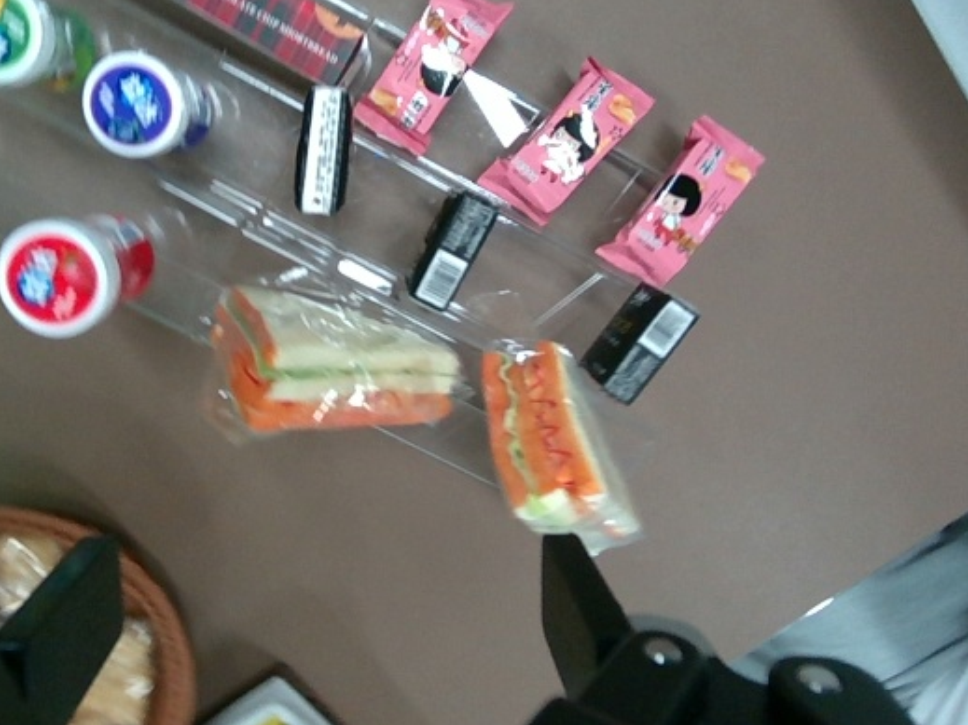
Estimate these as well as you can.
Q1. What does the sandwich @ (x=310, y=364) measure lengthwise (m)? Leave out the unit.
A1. 0.135

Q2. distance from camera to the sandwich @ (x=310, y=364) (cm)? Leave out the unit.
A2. 34.0

